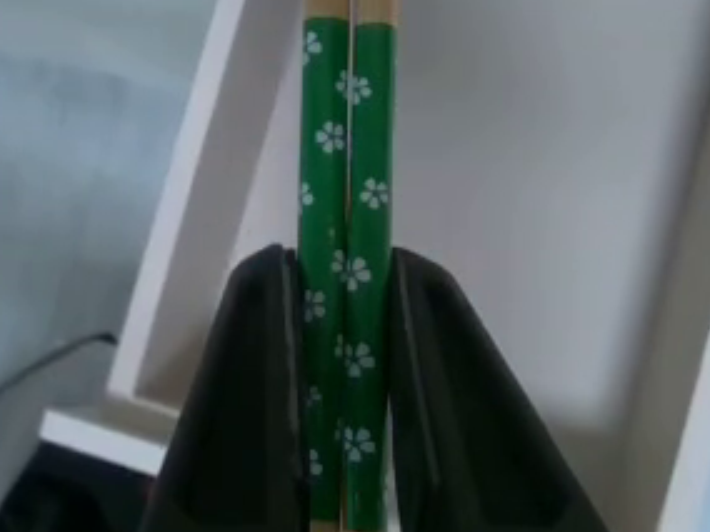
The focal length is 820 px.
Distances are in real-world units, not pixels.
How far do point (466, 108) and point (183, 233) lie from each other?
0.790 feet

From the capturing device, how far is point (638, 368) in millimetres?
612

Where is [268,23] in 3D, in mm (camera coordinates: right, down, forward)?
(-61, -167, 569)

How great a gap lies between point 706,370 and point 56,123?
2.853 feet

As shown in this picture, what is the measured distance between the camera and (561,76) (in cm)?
61.7

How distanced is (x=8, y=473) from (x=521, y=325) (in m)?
0.54

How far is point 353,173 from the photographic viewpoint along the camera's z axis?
127mm

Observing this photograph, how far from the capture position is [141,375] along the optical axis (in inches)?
20.54

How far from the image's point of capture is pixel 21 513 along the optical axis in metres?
0.81

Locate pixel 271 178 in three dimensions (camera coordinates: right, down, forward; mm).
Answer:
(-68, -68, 649)

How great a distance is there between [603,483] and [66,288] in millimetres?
728

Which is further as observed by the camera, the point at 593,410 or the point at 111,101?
the point at 111,101

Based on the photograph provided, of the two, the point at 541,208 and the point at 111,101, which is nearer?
the point at 541,208

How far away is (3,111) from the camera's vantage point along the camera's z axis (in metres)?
1.07

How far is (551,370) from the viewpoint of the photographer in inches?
24.58

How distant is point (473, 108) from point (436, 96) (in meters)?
0.03

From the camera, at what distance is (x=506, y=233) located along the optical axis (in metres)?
0.63

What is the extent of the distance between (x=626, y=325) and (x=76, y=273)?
0.71 m

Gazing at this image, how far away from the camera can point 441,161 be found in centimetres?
63.8

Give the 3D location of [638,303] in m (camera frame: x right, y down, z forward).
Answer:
(0.204, 0.028, 0.615)
